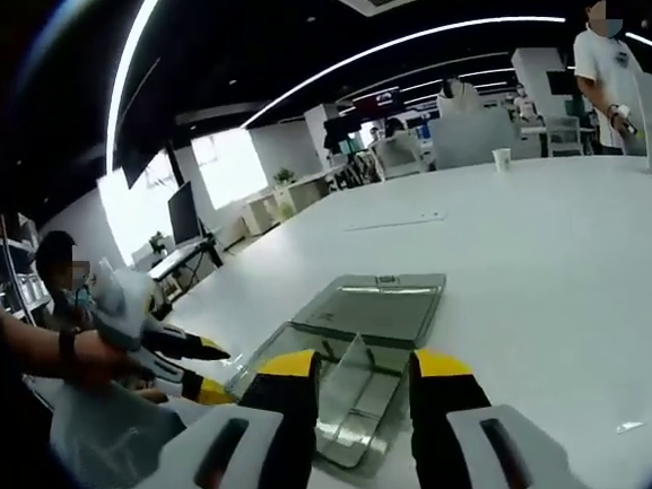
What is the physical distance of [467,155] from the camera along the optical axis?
0.996 metres

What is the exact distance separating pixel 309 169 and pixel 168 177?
3.522 meters

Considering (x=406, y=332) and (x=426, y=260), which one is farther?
(x=426, y=260)

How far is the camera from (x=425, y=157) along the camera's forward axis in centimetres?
198.6

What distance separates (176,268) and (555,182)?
4.045 feet

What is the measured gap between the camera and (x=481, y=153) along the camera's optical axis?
0.942 metres

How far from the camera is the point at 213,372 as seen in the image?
298 millimetres

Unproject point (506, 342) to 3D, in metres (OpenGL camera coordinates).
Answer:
(0.169, -0.096, -0.164)

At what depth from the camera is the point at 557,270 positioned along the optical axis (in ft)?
0.636

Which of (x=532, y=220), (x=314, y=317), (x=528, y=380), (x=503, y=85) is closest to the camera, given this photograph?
(x=528, y=380)

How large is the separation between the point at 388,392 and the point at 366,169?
4.420 meters

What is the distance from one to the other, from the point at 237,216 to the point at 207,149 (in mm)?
1616

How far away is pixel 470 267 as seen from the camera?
11.62 inches

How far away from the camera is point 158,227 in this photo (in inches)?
134.24

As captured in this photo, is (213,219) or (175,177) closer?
(175,177)

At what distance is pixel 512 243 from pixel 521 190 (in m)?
0.298

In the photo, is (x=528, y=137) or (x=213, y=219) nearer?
(x=528, y=137)

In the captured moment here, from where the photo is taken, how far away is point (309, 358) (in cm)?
9.4

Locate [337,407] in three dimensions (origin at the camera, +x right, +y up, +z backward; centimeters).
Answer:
(0.6, -15.5, -18.9)

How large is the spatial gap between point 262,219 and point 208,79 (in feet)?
9.583

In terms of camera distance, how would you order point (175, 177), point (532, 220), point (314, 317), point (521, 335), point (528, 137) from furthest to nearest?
point (528, 137)
point (175, 177)
point (532, 220)
point (314, 317)
point (521, 335)

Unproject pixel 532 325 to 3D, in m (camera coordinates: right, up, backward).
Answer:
(0.203, -0.083, -0.160)

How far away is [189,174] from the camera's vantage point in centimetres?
407.6
